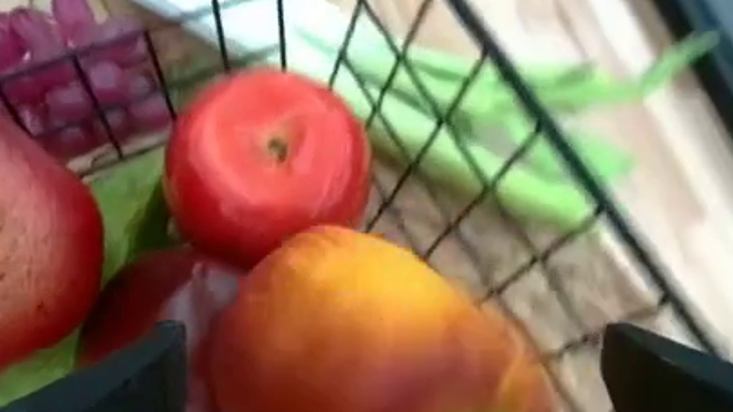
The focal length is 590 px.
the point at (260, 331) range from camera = 12.7 centimetres
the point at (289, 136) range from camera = 21.8 centimetres
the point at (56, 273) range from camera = 16.0 centimetres
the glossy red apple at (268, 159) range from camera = 21.3 centimetres
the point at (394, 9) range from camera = 36.0 centimetres
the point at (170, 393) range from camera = 9.2 centimetres
